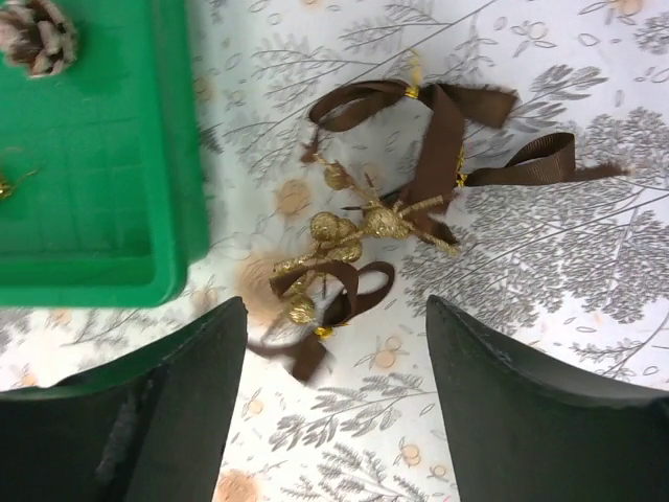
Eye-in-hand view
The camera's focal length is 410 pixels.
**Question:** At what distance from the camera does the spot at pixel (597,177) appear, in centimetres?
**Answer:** 20.4 cm

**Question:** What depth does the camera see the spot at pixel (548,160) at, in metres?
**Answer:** 0.192 m

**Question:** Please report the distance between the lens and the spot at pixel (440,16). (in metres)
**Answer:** 0.205 m

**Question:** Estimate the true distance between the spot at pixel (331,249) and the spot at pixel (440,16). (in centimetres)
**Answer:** 13.1 cm

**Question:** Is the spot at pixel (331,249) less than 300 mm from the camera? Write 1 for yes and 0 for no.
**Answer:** 1

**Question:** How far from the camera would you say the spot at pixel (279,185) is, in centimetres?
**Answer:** 23.3 cm

